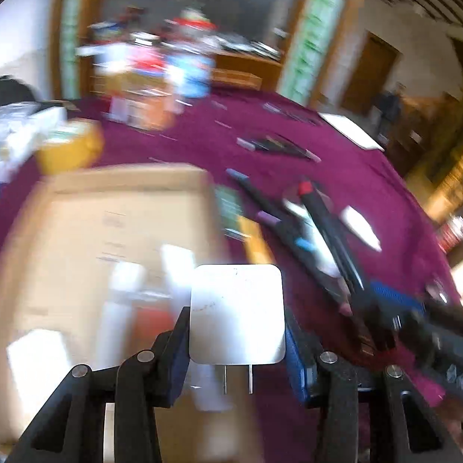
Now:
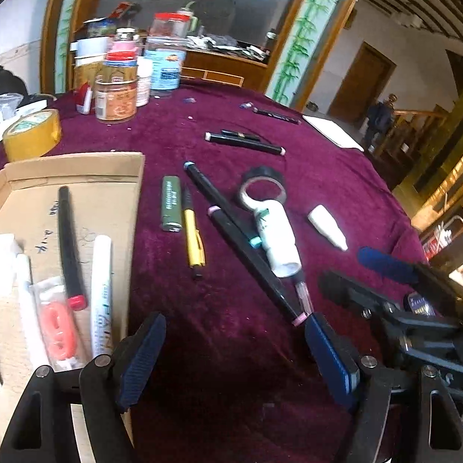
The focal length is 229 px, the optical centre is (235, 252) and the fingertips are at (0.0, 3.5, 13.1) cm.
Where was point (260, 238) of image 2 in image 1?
[307, 242]
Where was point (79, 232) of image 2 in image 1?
[147, 243]
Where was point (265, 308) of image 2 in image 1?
[321, 303]
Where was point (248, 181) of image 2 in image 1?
[289, 188]
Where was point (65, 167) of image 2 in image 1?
[119, 179]
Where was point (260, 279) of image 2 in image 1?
[314, 279]
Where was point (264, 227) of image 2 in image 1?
[311, 232]
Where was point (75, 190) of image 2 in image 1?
[132, 202]
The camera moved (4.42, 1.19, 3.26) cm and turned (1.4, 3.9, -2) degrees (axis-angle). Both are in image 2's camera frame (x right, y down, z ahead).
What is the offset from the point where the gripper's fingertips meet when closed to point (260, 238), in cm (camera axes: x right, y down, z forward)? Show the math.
Match in image 1: (307, 242)
Lens distortion: too large to triangulate
Depth: about 23.2 cm
Right of the camera = (x - centre x) * depth / focal length = (260 - 235) * 23.2 / 229 = 2.5 cm
Down from the camera = (y - centre y) * depth / focal length = (238 - 252) * 23.2 / 229 = -1.4 cm
Offset = (right, down, depth) - fingertips = (2.5, -1.4, 23.2) - (0.0, 3.5, 13.1) = (2.5, -4.9, 10.1) cm
Between the fingers? no
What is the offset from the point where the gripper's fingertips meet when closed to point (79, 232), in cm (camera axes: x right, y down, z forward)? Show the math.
Match in image 1: (147, 243)
Lens distortion: too large to triangulate
Depth: about 17.9 cm
Right of the camera: about -14.8 cm
Down from the camera: about -1.9 cm
Offset = (right, down, depth) - fingertips = (-14.8, -1.9, 17.9) - (0.0, 3.5, 13.1) = (-14.8, -5.4, 4.8) cm
Between the fingers? no
